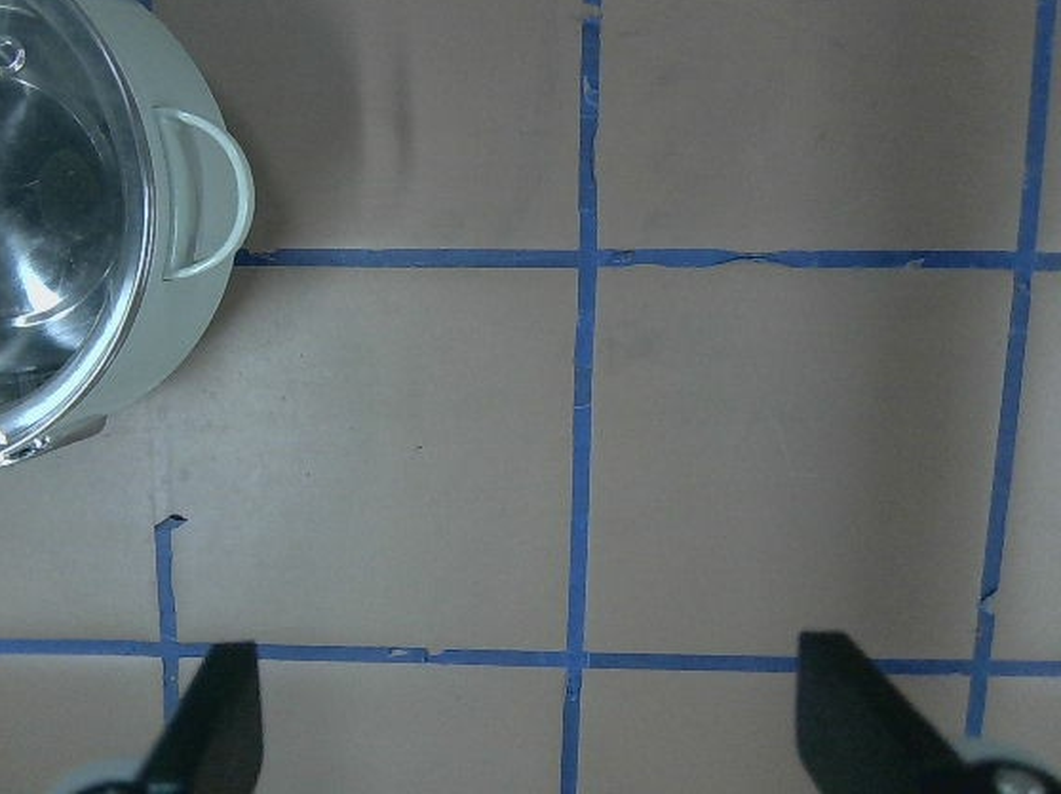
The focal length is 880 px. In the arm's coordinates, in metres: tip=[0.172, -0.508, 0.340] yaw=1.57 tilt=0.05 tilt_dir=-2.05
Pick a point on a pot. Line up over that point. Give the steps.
Pot: at (162, 359)
Where the gripper would land: (507, 386)
Error right in the image ≈ -0.170 m
Error up in the image ≈ 0.026 m
Image right, in the arm's axes = (cos(yaw), sin(yaw)) = (cos(1.57), sin(1.57)) = (0.001, 1.000)
Image up, in the arm's axes = (-sin(yaw), cos(yaw)) = (-1.000, 0.001)
Move = error right · image right + error up · image up = -0.170 · (0.001, 1.000) + 0.026 · (-1.000, 0.001) = (-0.026, -0.170) m
Goal = tip + move = (0.172, -0.508) + (-0.026, -0.170) = (0.146, -0.678) m
Length of the move = √((-0.026)² + (-0.170)²) = 0.172 m
Lined up before the move (within 0.02 m)? 0.172 ≥ 0.02, so no
